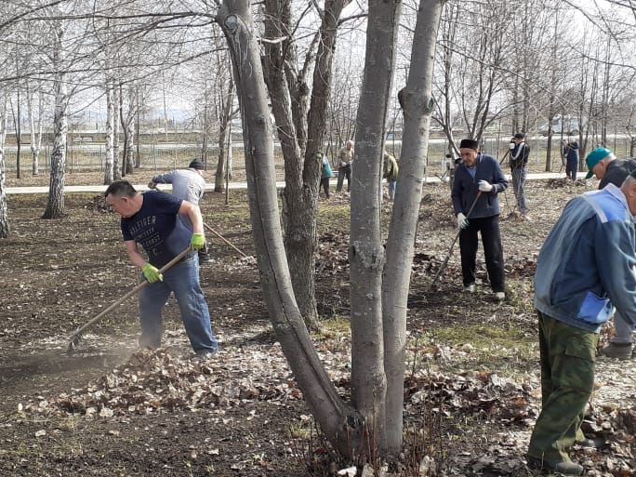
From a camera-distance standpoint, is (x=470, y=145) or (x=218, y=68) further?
(x=218, y=68)

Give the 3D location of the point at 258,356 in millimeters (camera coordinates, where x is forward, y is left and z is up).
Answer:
(6327, 486, -974)

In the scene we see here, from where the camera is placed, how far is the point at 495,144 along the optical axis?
131ft

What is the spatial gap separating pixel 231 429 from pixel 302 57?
4.03m

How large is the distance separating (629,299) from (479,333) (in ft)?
11.3

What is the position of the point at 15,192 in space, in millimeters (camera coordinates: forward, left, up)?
(24323, 9529, 1435)

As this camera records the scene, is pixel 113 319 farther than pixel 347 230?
No

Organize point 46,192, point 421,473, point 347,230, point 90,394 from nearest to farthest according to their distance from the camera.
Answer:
1. point 421,473
2. point 90,394
3. point 347,230
4. point 46,192

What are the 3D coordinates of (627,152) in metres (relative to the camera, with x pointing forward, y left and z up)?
(43.70, -17.75, 4.91)

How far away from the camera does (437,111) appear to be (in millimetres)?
15217

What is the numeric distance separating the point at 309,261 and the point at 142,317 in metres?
1.54

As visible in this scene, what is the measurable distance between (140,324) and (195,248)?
107 cm

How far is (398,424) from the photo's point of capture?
3.71m

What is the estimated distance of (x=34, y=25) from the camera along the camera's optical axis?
9605mm

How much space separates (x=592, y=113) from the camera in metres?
27.1

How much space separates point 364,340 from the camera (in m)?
3.61

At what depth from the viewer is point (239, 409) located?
4933 mm

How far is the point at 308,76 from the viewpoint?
6.91 m

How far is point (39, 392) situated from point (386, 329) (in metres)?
3.09

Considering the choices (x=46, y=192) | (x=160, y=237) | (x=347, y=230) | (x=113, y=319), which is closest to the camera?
(x=160, y=237)

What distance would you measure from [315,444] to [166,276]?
2798mm

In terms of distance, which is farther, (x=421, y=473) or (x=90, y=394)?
(x=90, y=394)

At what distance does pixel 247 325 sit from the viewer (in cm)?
751
